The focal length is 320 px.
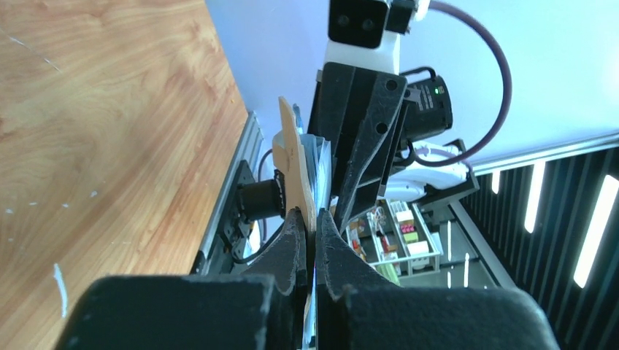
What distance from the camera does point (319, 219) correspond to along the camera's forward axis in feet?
0.417

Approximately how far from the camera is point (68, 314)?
196mm

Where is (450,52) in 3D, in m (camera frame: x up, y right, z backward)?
(0.278, 0.297, -0.692)

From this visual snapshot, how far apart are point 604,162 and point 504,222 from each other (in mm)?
1890

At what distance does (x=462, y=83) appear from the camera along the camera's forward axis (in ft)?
2.402

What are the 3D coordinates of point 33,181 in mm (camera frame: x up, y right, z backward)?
(-2, -174, -193)

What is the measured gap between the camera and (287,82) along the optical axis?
0.726m

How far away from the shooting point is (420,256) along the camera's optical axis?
4.355 m

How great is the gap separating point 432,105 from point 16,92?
31.4cm

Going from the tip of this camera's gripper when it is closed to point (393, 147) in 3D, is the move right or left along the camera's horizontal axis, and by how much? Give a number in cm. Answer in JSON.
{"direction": "right", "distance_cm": 6.3}

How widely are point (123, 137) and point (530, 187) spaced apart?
411.7 cm

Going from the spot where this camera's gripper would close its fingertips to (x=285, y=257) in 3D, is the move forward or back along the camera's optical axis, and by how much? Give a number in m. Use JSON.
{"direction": "back", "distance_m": 0.062}

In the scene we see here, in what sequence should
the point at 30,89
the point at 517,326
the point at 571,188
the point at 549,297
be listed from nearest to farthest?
1. the point at 517,326
2. the point at 30,89
3. the point at 571,188
4. the point at 549,297

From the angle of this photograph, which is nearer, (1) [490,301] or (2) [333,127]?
(1) [490,301]

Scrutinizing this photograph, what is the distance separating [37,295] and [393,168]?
344 mm

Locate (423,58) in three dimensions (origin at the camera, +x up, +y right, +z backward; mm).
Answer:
(266, 240, -698)

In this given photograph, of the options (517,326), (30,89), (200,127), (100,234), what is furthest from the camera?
(200,127)

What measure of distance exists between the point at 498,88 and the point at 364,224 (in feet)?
13.809

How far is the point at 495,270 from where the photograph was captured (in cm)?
420.4

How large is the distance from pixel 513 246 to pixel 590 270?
4.362ft

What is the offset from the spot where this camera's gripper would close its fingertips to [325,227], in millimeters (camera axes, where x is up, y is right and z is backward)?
(0, 5, 34)

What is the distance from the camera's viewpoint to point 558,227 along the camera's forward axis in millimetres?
3149

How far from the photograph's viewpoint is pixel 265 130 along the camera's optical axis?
0.792 m

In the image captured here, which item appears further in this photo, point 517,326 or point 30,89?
point 30,89

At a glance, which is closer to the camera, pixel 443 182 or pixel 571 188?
pixel 443 182

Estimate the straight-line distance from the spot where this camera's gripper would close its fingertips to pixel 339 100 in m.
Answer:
0.105

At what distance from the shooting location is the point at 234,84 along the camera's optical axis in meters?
0.662
